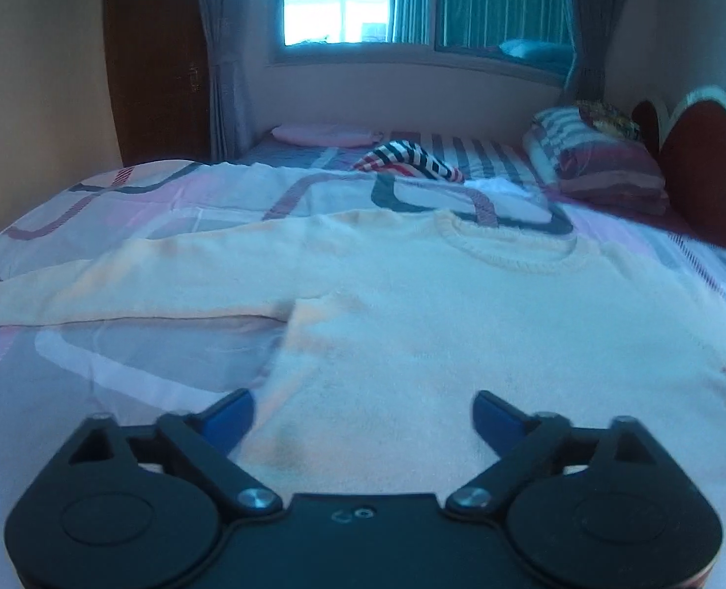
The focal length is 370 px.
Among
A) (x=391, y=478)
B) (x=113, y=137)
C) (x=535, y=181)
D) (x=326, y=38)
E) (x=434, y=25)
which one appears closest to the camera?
(x=391, y=478)

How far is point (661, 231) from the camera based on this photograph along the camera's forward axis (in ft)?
1.365

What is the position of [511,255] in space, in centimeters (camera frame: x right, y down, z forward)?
(14.3, -3.8, 33.1)

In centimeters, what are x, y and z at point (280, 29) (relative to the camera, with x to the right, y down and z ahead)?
(-45.3, -146.5, 159.2)

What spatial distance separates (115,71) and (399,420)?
272.7cm

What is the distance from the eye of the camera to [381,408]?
0.194 metres

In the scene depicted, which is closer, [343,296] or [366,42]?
[343,296]

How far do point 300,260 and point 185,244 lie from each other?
12.5 centimetres

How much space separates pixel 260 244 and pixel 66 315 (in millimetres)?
197

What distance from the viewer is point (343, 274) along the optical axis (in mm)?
296

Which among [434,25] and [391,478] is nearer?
[391,478]

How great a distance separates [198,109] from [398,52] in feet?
3.856

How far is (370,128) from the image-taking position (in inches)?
68.50

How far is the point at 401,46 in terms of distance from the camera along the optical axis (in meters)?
1.562

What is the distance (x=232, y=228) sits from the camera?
356mm

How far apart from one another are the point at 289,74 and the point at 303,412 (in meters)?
1.966

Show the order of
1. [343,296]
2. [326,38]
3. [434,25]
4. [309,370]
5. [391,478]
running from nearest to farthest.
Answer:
[391,478]
[309,370]
[343,296]
[434,25]
[326,38]

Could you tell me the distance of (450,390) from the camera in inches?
8.05

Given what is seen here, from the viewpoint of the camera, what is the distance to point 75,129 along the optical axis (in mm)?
1640

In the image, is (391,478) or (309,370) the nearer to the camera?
(391,478)

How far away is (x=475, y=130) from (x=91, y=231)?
1.809 m

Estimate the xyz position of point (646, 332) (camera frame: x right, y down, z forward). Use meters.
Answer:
(0.240, 0.030, 0.241)

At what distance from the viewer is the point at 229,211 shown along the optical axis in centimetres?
40.3
